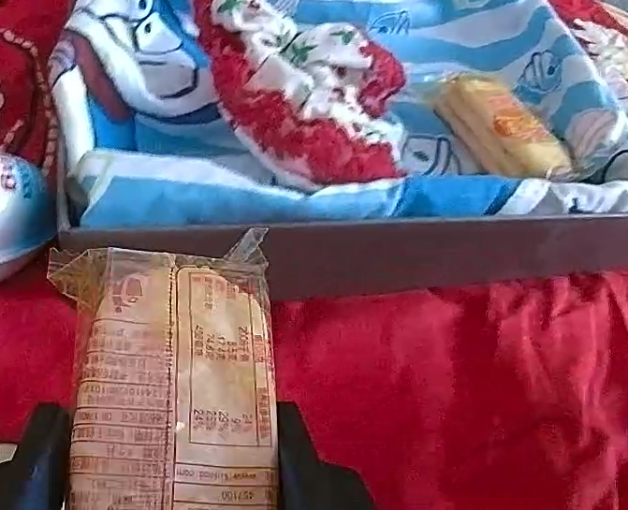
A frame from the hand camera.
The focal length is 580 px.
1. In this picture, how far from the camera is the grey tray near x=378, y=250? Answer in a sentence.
The range from the camera to the grey tray near x=378, y=250 is 0.196 meters.
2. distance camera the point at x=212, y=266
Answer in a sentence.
The estimated depth of the point at x=212, y=266 from the camera is 0.126 meters.
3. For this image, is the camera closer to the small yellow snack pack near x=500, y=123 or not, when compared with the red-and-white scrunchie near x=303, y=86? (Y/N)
N
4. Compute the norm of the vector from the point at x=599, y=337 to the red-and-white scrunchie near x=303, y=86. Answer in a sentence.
distance from the point at x=599, y=337 to the red-and-white scrunchie near x=303, y=86 is roughly 0.157 meters
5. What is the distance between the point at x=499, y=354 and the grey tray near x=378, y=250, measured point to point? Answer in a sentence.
From the point at x=499, y=354 to the grey tray near x=378, y=250 it is 0.061 meters.
